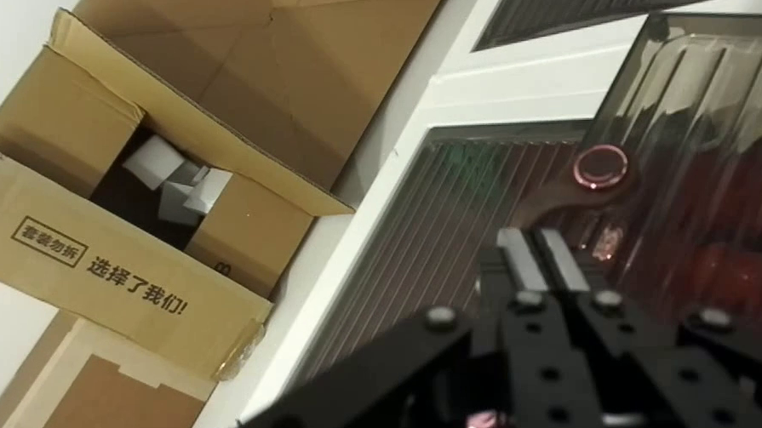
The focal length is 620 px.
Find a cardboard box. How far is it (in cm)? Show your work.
Location: (8, 220)
Edges: (67, 310), (204, 111)
Size in pixels = sqrt((204 - 67)^2 + (310 - 111)^2) = 242 px
Real size: about 35.8 cm
Depth = focal length * real size / size in pixels = 620 * 35.8 / 242 = 91.7 cm
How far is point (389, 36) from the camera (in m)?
1.164
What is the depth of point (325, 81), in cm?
111.6
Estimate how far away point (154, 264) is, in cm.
95.8
